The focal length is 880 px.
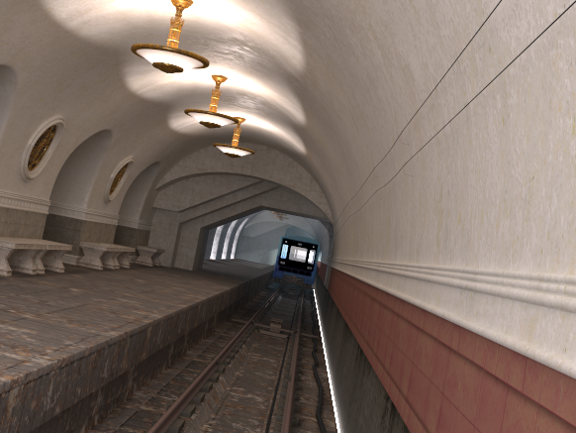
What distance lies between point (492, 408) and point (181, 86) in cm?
1408

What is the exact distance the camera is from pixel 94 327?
9.03 m

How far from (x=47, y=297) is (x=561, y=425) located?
9.30 m

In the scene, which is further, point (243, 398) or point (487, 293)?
point (243, 398)

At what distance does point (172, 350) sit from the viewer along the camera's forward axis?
1435 centimetres

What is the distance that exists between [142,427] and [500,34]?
730 cm

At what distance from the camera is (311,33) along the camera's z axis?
30.2 ft

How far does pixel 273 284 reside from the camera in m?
55.5

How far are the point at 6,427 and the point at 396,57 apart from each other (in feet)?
11.8

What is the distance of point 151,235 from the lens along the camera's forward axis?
26.8m

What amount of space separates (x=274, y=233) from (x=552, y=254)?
198ft

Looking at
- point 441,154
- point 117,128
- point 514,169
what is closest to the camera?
point 514,169

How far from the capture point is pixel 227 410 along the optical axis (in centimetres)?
1225

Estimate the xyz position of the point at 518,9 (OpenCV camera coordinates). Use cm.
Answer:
(81, -73, 312)

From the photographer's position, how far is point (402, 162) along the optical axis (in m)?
7.07

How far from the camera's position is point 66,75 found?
1308 cm

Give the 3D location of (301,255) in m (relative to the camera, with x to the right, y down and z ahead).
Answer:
(0.68, 2.03, 47.08)

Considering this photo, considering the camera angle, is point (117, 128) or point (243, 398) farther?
point (117, 128)

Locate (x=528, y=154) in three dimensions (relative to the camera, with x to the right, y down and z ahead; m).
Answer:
(0.83, -0.22, 3.12)

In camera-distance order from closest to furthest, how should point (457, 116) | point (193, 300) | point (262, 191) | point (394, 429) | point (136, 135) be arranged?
1. point (457, 116)
2. point (394, 429)
3. point (193, 300)
4. point (136, 135)
5. point (262, 191)

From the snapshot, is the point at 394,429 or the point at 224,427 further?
the point at 224,427

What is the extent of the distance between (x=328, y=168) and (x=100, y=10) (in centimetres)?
808

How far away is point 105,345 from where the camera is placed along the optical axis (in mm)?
8296
